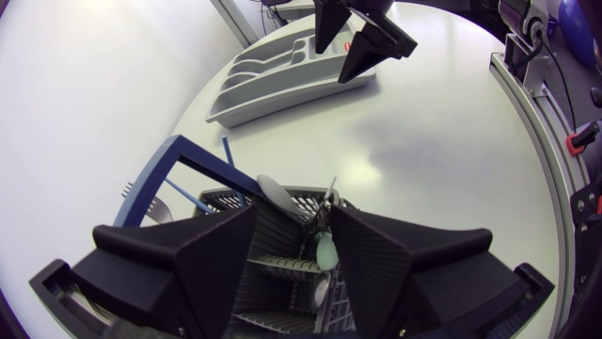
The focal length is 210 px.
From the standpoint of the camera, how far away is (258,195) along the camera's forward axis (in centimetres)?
17.0

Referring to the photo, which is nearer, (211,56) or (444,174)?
(444,174)

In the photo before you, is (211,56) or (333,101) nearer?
(333,101)

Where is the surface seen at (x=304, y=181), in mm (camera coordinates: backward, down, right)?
(-308, 40, 18)

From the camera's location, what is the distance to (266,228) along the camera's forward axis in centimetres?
18.3

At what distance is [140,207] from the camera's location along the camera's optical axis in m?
0.084

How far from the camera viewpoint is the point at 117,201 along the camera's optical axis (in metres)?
0.443

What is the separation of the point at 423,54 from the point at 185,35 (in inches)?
34.99

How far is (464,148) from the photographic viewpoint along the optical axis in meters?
0.216

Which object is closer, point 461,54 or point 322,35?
point 322,35

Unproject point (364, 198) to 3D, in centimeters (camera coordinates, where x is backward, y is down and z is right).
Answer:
(-25.3, 5.6, 9.1)

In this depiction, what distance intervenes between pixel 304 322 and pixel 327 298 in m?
0.064

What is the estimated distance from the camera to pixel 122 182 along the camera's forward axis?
18.64 inches

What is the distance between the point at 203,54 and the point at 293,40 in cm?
52.1

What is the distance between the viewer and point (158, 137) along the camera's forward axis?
0.615 m

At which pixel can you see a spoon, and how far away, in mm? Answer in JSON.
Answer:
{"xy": [324, 254], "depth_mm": 120}

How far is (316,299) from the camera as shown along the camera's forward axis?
10.3 cm

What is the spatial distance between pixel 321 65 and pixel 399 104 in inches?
7.06
